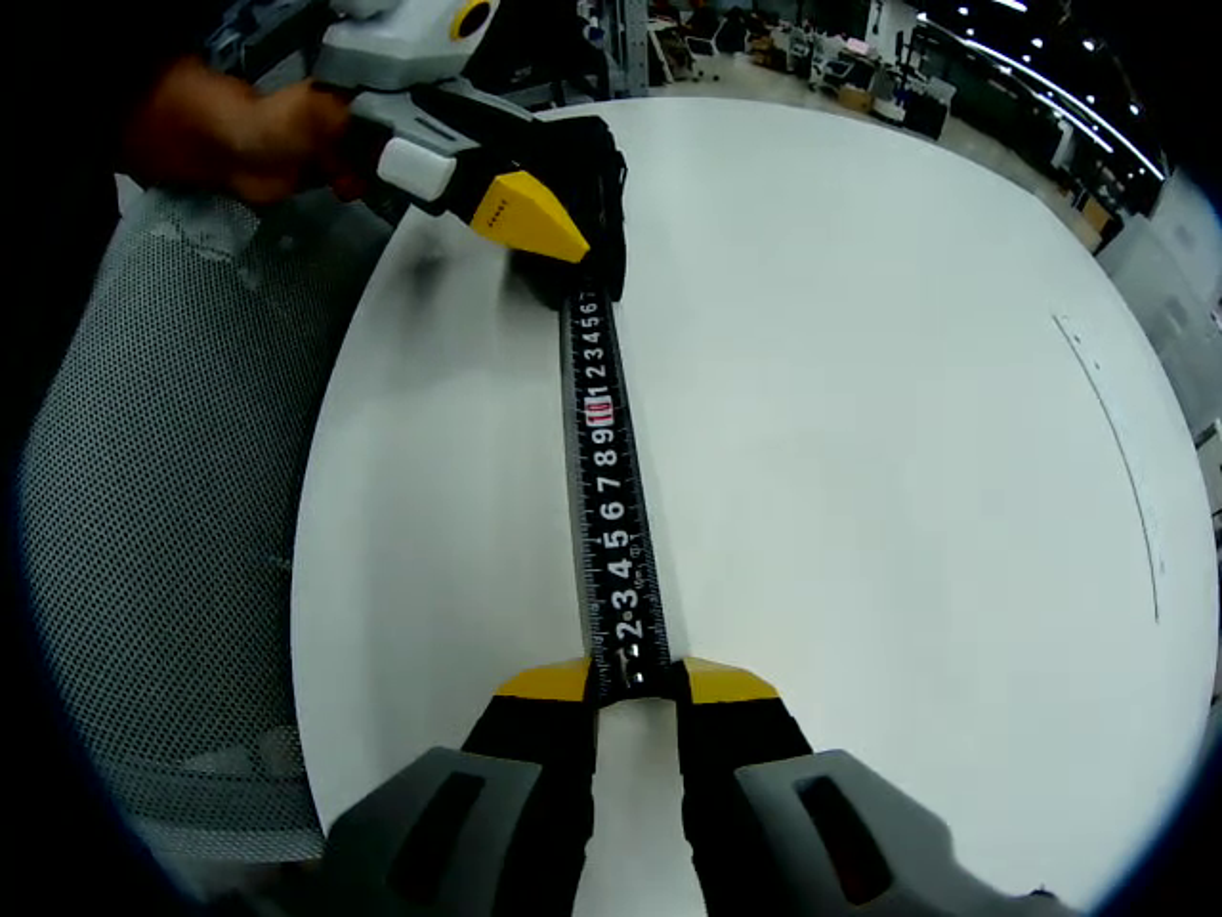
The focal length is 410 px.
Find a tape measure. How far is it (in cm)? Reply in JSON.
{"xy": [617, 568], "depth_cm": 12.5}
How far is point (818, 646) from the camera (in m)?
0.126
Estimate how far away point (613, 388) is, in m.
0.153
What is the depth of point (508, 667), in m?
0.129
